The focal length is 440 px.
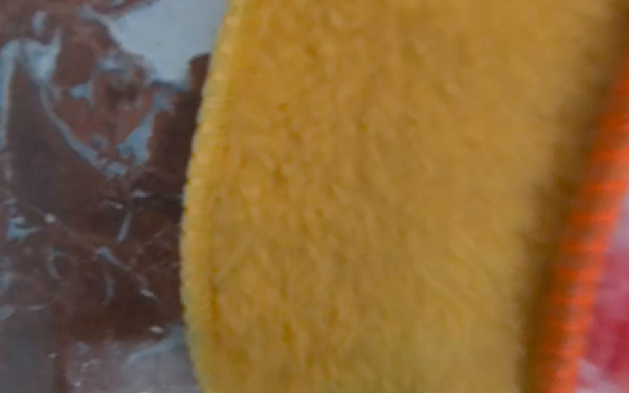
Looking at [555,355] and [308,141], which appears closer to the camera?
[308,141]

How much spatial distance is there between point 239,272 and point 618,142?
0.215 feet

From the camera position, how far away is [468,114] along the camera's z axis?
78 mm

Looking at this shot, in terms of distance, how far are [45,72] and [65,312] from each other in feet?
0.143

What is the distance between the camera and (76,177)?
0.070m

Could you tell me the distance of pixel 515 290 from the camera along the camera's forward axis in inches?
3.60

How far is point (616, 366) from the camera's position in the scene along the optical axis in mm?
97

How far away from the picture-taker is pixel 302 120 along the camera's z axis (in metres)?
0.072

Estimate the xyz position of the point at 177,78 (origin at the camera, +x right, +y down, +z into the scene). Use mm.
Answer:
(-23, -18, 68)

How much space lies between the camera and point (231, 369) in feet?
0.277

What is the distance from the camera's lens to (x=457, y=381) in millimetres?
95

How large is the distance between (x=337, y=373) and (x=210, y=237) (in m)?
0.037

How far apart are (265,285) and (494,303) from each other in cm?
4.4

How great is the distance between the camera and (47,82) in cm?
6.3

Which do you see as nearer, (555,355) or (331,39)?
(331,39)

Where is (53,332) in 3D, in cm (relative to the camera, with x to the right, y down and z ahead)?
(-5.2, 2.5, 7.9)

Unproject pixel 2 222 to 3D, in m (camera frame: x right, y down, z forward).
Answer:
(-0.056, 0.004, 0.069)

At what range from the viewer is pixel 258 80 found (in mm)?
68

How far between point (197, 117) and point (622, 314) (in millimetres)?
85

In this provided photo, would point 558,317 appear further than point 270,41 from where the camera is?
Yes

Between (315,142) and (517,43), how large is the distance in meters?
0.035
